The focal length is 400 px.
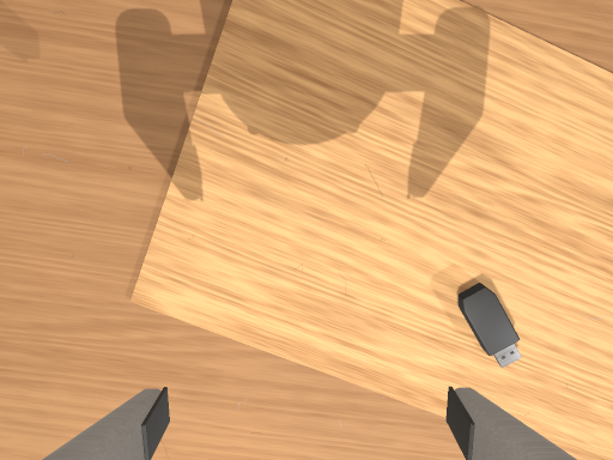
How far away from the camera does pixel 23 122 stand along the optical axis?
19.9 centimetres

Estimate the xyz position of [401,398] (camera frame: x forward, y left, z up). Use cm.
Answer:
(23.3, -5.5, -9.7)

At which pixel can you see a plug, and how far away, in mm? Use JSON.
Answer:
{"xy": [490, 324], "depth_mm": 212}

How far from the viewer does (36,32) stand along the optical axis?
0.19m

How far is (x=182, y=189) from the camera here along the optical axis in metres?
0.20

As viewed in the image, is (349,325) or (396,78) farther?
(349,325)

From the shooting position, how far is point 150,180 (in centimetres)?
20.6

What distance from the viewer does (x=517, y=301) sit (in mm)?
221

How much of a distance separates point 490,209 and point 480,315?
5.6cm

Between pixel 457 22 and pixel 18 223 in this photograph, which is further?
pixel 18 223

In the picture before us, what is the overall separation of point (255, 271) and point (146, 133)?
0.09 meters

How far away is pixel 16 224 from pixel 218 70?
0.13 m

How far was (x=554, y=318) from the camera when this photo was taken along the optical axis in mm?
223

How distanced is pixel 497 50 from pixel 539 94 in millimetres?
30

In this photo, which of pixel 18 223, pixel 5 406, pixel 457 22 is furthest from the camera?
pixel 5 406

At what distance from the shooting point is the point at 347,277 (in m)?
0.22

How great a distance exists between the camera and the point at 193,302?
219 mm

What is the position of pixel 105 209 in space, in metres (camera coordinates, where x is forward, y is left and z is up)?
(0.209, 0.104, 0.011)
